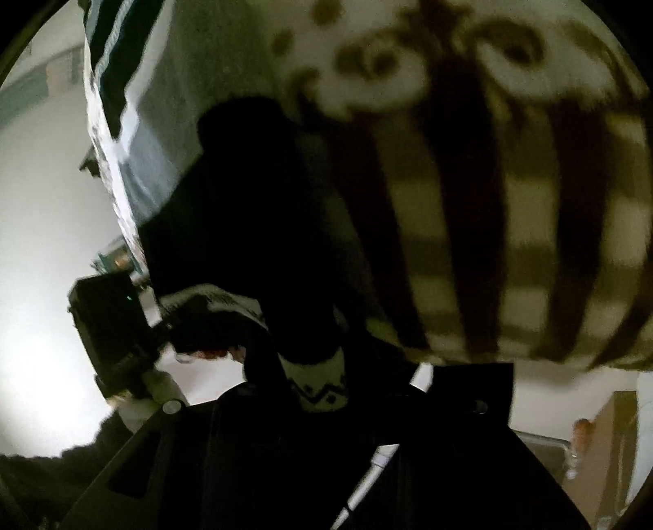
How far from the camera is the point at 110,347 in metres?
0.183

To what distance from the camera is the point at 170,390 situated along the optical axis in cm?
22.5

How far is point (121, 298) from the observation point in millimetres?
205

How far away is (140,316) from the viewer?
224mm

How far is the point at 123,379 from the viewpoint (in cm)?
19.1

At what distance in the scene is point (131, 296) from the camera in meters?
0.223
